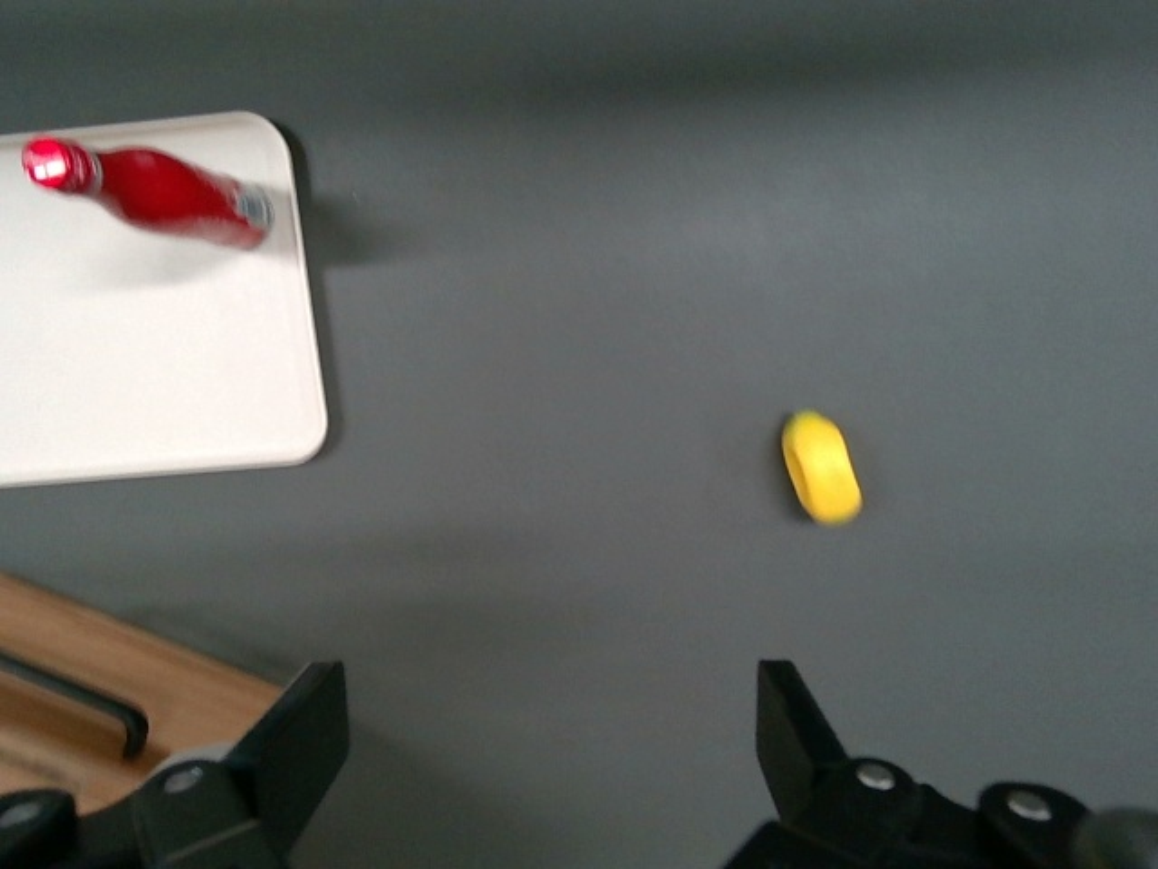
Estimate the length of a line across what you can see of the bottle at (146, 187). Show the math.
Physical size: about 4.7 cm
Endpoints: (134, 225), (158, 151)
Apparent size = sqrt((158 - 134)^2 + (225 - 151)^2) = 78 px
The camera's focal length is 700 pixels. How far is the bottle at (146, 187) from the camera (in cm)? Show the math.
Distance from the camera = focal length * physical size / apparent size = 700 * 4.7 / 78 = 42.2 cm
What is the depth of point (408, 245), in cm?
53.9
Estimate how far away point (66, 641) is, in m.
0.52
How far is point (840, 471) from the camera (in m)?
0.51
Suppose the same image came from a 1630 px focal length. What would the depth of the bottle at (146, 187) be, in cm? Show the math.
Distance from the camera = focal length * physical size / apparent size = 1630 * 4.7 / 78 = 98.2 cm
